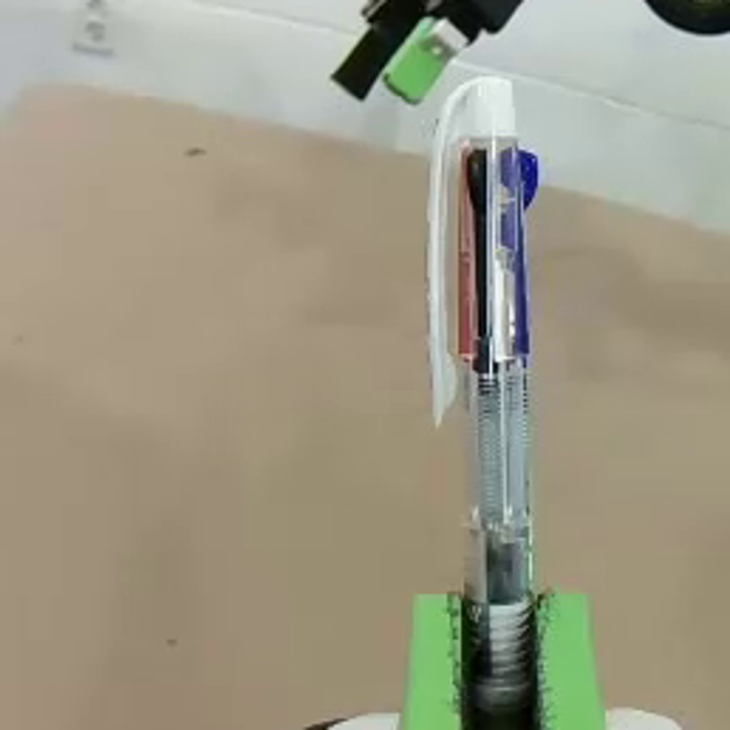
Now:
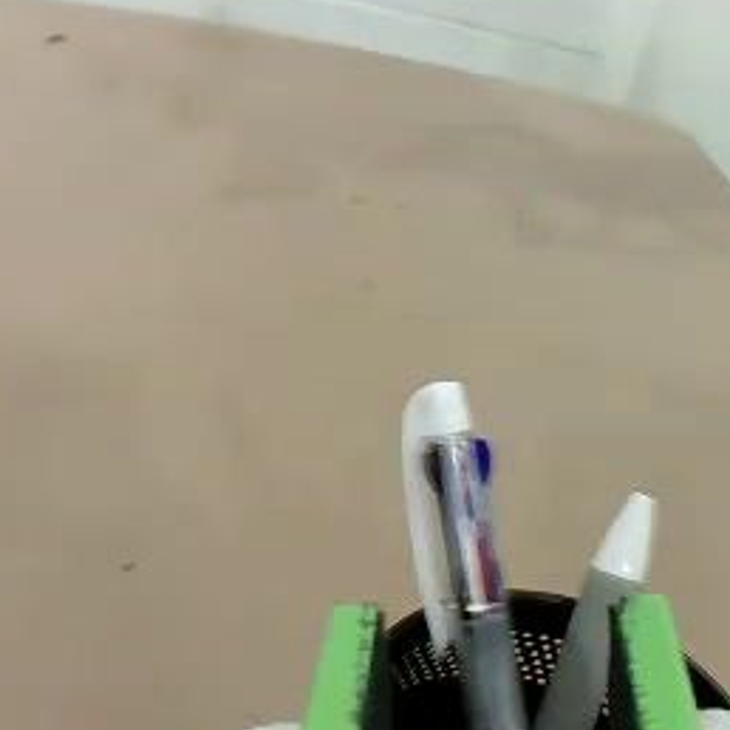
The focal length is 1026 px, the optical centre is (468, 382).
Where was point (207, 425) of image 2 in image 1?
[260, 532]
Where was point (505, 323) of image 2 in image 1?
[539, 455]
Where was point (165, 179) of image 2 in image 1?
[267, 301]
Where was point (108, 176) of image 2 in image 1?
[218, 296]
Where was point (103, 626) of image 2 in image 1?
[148, 686]
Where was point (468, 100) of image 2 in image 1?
[564, 223]
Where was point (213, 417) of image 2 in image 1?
[266, 525]
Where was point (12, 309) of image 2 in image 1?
[119, 417]
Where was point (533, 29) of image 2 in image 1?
[689, 110]
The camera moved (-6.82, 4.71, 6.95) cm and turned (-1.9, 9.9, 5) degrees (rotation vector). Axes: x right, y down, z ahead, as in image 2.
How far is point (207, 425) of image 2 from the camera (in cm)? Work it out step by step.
Match in image 1: (260, 532)
Lens distortion: small
With the camera's turn undone = (260, 532) rotated by (1.9, -9.9, -5) degrees = (82, 530)
Shift in x = 82 - 207 = -125 px
Pixels from centre = 82 - 468 = -386 px
Depth = (focal length * move right - pixels from centre * move ahead) / shift = (1026 * (-6.82) - (-386) * 6.95) / (-125) = (-6997.32 - (-2682.7)) / (-125) = -4314.62 / (-125) = 34.5 cm
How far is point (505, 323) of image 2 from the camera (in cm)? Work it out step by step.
Match in image 1: (539, 455)
Lens distortion: small
With the camera's turn undone = (539, 455) rotated by (1.9, -9.9, -5) degrees = (366, 422)
Shift in x = 366 - 505 = -139 px
Pixels from centre = 366 - 468 = -102 px
Depth = (focal length * move right - pixels from centre * move ahead) / shift = (1026 * (-6.82) - (-102) * 6.95) / (-139) = (-6997.32 - (-708.9)) / (-139) = -6288.42 / (-139) = 45.2 cm
